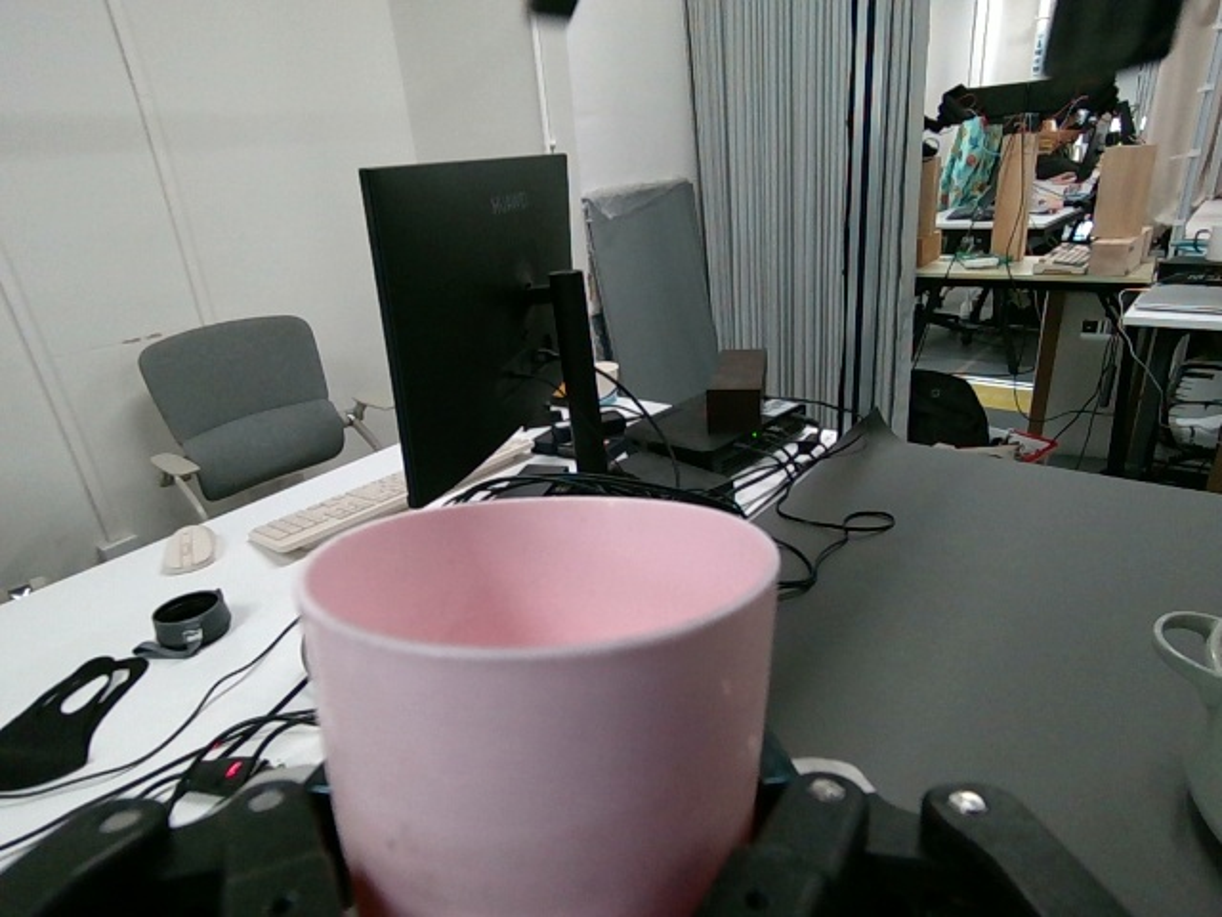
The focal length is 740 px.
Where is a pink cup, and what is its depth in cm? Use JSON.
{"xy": [541, 669], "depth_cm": 8.2}
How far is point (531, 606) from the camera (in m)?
0.147
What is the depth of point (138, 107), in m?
1.844
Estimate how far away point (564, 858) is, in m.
0.089
